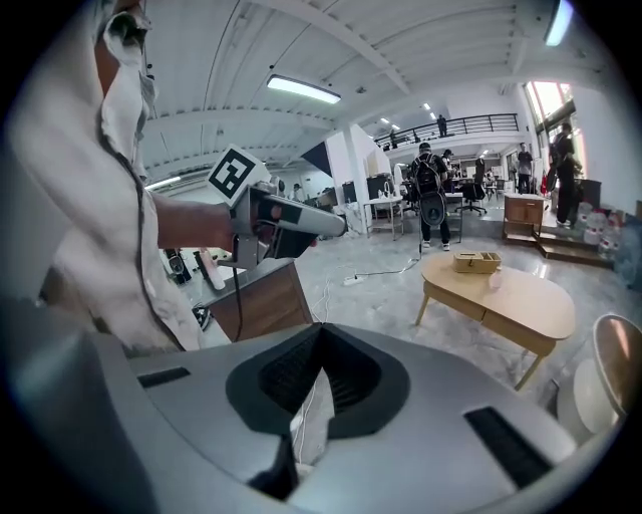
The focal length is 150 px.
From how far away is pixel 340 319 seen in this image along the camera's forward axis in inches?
52.60

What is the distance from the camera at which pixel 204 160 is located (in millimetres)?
2871

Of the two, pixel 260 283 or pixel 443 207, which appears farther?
pixel 443 207

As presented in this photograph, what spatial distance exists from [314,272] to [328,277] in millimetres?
331

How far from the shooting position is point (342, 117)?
291.9cm

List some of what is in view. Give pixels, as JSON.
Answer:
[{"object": "table", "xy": [532, 306]}]

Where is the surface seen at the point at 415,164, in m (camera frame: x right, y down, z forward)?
(1.401, -1.322, 1.892)

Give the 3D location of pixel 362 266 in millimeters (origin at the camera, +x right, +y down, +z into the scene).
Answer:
(587, 217, 2190)

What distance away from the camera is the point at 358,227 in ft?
11.995

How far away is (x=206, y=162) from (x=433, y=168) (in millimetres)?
4785

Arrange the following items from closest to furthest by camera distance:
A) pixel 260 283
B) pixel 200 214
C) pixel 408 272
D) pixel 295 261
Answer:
pixel 200 214
pixel 260 283
pixel 408 272
pixel 295 261

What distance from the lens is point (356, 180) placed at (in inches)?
134.60

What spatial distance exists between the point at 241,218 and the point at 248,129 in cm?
382.0

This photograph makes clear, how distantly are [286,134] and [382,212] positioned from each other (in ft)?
10.483

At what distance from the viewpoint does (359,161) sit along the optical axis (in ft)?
10.644

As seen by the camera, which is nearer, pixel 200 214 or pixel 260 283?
pixel 200 214

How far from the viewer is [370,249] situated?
270.3cm

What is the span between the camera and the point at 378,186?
328.7 centimetres
